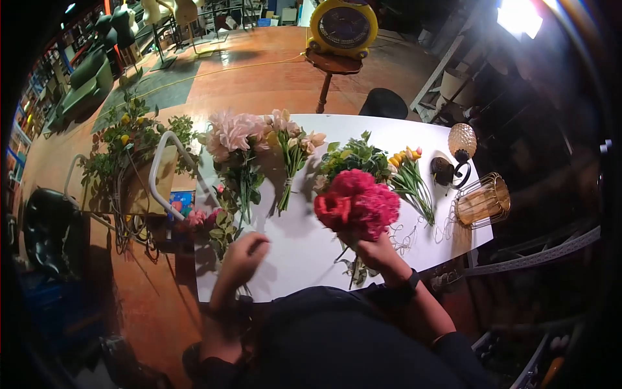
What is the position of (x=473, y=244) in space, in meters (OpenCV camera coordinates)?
(0.799, 0.263, 0.707)

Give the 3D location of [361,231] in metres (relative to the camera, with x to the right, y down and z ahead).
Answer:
(0.068, 0.053, 0.255)

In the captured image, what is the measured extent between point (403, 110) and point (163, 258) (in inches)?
86.05

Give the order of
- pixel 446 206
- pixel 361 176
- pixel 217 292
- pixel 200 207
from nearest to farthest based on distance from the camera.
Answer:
pixel 361 176 < pixel 217 292 < pixel 200 207 < pixel 446 206

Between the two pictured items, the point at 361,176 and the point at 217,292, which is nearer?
the point at 361,176

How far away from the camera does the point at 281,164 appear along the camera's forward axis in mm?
690

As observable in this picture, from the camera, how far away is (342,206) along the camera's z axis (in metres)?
0.262

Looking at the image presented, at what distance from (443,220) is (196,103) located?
7.352 ft

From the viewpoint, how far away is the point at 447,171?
0.748 metres

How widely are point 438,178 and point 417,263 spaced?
40.3 cm

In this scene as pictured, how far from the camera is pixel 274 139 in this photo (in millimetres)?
682

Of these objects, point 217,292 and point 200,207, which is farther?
point 200,207

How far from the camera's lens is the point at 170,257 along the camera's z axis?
1.198m

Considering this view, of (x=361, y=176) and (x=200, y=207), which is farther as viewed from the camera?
(x=200, y=207)

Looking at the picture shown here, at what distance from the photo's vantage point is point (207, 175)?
64.2 cm

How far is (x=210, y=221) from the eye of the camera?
0.566 metres

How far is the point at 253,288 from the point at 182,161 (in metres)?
0.549

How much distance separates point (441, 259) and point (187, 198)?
1.122 meters

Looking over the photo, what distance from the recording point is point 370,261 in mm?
301

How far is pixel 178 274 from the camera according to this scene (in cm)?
105.8

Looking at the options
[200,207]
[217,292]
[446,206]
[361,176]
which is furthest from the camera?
[446,206]

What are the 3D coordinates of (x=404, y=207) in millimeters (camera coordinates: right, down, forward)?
(364, 62, 710)

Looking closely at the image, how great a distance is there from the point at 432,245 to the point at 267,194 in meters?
0.666
